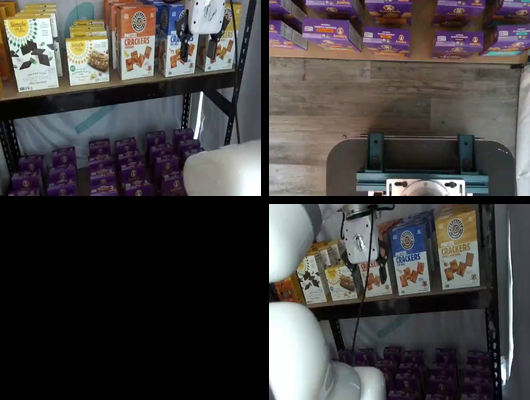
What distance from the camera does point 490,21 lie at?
2.798 feet

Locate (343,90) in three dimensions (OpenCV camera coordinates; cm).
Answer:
(-24.5, -5.1, 101.8)

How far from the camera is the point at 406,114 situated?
100.6 centimetres

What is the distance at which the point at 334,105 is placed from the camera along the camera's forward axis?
1020 mm

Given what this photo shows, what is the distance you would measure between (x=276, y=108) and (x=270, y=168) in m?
0.248

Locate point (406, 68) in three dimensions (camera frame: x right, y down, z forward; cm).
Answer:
(1.5, -14.1, 100.5)

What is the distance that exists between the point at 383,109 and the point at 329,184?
1.328ft

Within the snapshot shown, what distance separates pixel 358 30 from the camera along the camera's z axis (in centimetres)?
94.8

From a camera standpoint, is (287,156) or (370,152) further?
(287,156)

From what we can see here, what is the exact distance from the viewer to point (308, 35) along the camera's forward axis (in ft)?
2.424

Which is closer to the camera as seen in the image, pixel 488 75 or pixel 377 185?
pixel 377 185

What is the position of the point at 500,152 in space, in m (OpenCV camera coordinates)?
(0.258, 0.132, 0.656)

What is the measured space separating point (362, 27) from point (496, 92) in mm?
586

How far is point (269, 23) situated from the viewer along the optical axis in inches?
29.38

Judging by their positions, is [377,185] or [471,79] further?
[471,79]

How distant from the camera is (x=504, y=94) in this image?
989mm

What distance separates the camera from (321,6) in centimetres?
76.0

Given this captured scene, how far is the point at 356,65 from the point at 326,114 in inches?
9.52

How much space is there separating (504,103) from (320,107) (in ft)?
2.450

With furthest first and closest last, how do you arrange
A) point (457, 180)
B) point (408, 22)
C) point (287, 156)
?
point (287, 156)
point (408, 22)
point (457, 180)

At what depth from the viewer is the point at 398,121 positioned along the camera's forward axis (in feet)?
3.305

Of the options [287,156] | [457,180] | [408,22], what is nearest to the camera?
[457,180]

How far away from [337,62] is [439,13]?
1.525 ft
